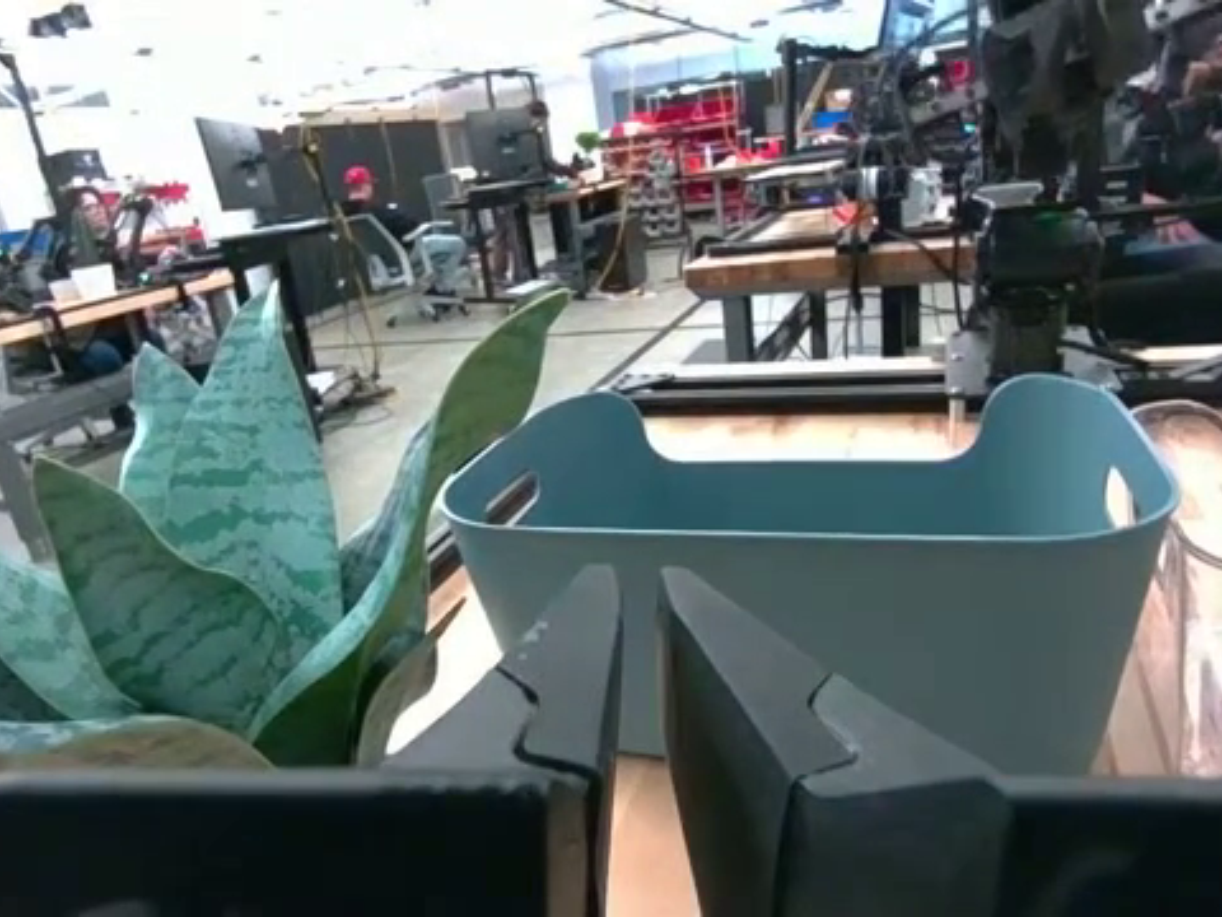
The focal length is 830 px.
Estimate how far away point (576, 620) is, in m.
0.087
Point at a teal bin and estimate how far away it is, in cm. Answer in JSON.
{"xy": [950, 574], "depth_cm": 26.3}
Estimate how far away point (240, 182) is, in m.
4.222
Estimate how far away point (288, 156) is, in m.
4.791
